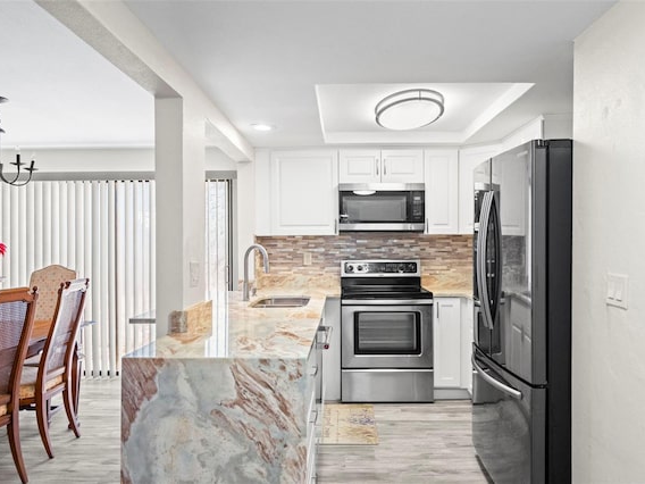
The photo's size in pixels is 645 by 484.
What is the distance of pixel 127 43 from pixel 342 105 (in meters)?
1.86

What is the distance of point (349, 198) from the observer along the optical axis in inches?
176

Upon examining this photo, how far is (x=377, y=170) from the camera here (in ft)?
14.9

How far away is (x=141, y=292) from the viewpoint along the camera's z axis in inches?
200

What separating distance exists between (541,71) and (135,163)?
3.90m

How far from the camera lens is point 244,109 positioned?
319 cm

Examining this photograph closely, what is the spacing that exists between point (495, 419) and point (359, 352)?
172 centimetres

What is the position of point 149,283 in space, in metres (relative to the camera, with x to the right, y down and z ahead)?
(-1.72, 0.41, 5.07)

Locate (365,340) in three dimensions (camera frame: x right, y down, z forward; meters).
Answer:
(0.36, 0.83, 4.25)

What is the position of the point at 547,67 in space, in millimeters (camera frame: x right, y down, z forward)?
(1100, -850, 2427)

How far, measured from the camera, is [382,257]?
4.84 meters

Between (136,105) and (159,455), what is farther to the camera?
(136,105)

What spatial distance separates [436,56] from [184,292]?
1.62m

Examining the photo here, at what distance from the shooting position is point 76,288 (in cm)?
344

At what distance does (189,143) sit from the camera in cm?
254

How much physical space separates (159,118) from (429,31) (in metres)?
1.31

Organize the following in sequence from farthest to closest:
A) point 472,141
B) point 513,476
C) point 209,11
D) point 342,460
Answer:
point 472,141 → point 342,460 → point 513,476 → point 209,11

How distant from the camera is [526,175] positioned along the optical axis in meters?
2.27

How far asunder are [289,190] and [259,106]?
152cm

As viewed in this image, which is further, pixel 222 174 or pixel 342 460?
pixel 222 174

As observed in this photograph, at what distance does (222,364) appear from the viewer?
194cm

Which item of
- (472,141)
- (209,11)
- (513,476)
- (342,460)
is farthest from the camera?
(472,141)

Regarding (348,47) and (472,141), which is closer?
(348,47)
